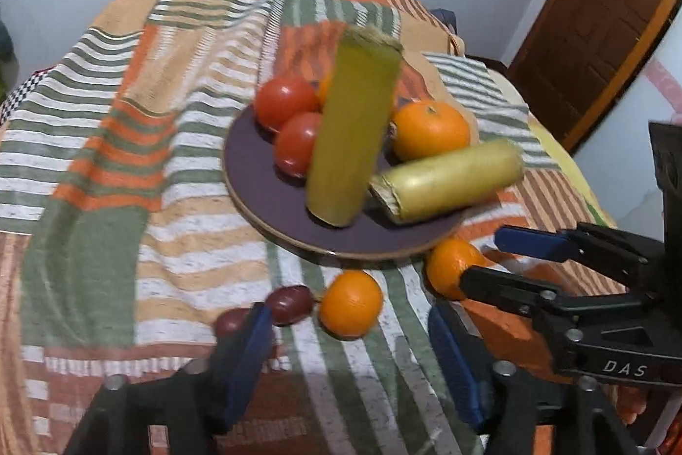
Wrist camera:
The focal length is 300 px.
(1) Left or right: which way does the long yellow-green cut stalk seen at <357, 110> travel to reach the patchwork cloth seen at <106, 243> in this shot?
Solution: left
(2) In the photo, does the dark purple plate seen at <270, 201> lie right or left of the patchwork cloth seen at <106, 243>?
Solution: right
(3) Is the small orange seen at <351, 304> too broad to fit between fingers with a 1 centimeter opening?
Solution: yes
(4) In this photo, with respect to the patchwork cloth seen at <106, 243>, does the small orange seen at <351, 304> appear left or right?
Solution: right
(5) With the gripper camera view in mind, would the long yellow-green cut stalk seen at <357, 110> be narrower than 1.8 centimeters?
Solution: no
(6) Judging by the image, which way, down or up, should the long yellow-green cut stalk seen at <357, 110> go to reach the patchwork cloth seen at <106, 243>?
Solution: down
(7) On the screen, which way vertically is the small orange seen at <351, 304> from the long yellow-green cut stalk seen at <357, 110>? Up or down?
Solution: down
(8) Determine whether the dark purple plate seen at <270, 201> is down or up from the small orange seen at <351, 304> in the image.
Solution: up
